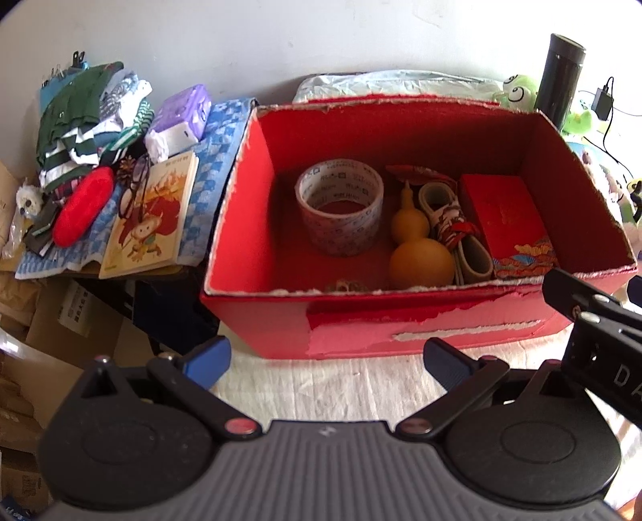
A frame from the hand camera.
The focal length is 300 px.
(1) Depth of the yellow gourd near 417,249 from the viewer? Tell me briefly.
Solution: Maybe 23.4 centimeters.
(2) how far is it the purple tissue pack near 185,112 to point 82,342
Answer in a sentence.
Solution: I get 104.3 centimeters.
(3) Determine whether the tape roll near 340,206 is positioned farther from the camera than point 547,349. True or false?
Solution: True
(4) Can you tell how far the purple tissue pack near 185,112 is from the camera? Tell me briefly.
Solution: Looks like 42.1 centimeters.
